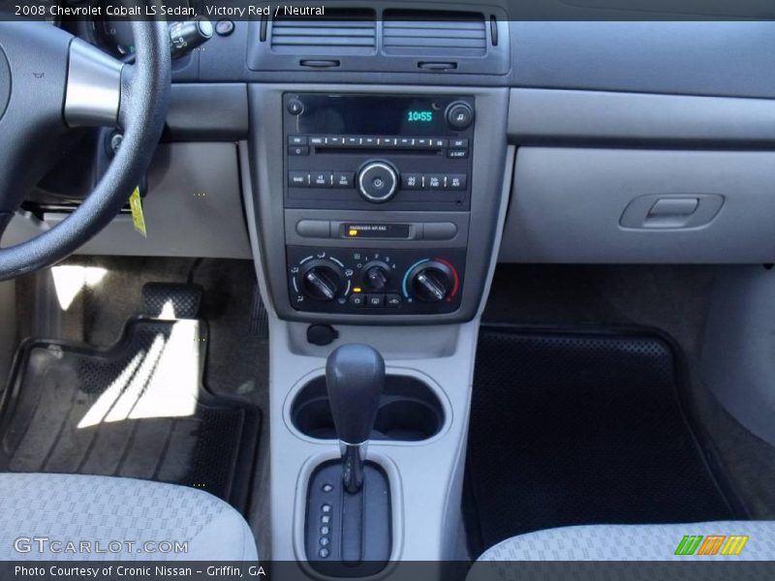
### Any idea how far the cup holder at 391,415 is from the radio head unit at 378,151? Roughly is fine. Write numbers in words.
thirty-five centimetres

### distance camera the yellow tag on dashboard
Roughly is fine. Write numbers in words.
one hundred twenty-four centimetres

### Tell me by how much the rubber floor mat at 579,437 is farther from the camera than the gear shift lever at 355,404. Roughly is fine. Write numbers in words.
forty-five centimetres

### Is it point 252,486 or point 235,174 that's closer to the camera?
point 235,174

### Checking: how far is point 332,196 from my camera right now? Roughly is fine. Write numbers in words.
one hundred twenty-eight centimetres

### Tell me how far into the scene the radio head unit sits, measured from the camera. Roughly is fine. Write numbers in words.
one hundred twenty-six centimetres

